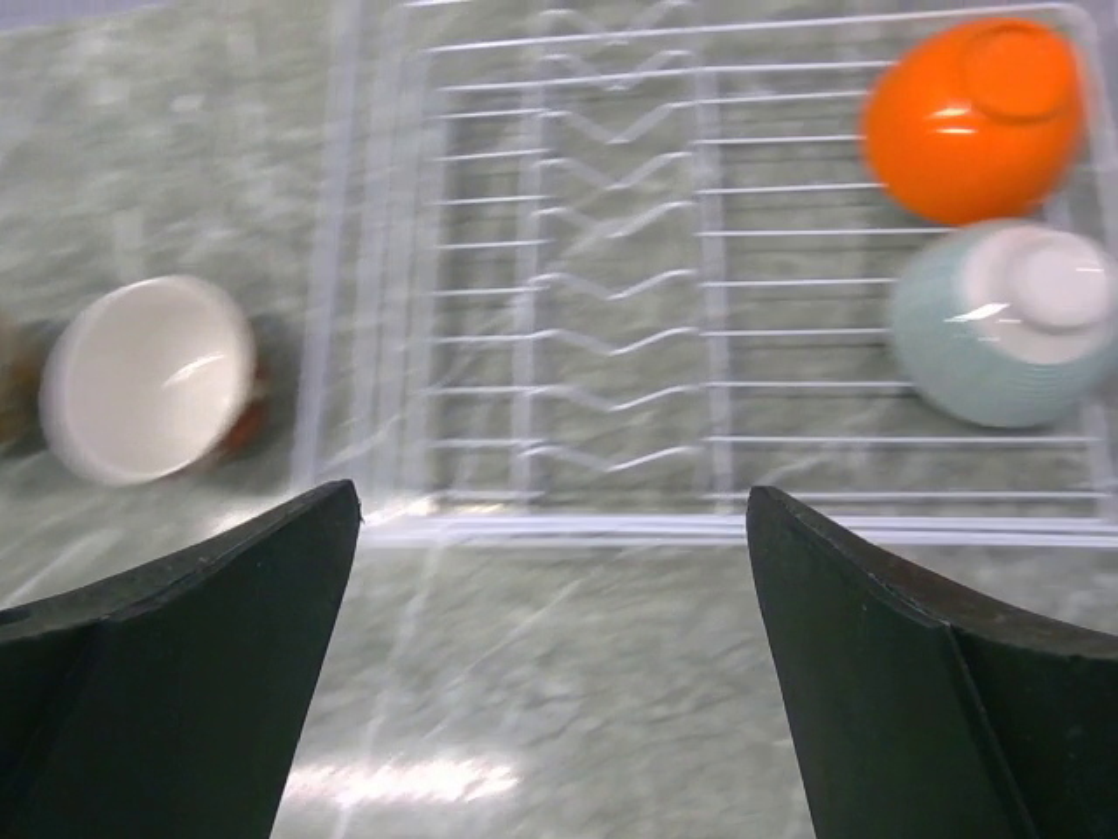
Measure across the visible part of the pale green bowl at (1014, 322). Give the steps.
True size ~ 10.3 cm
Edges: (1002, 221), (1002, 427)
Apparent size = 427 - 221 = 206 px
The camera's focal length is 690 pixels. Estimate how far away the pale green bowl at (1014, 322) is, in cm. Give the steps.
Distance from the camera = focal length * true size / apparent size = 690 * 10.3 / 206 = 34.5 cm
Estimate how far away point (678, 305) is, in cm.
41.3
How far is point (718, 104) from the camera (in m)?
0.437
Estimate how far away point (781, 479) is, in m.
0.384
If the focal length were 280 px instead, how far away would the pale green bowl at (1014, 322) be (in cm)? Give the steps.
Distance from the camera = focal length * true size / apparent size = 280 * 10.3 / 206 = 14.0 cm
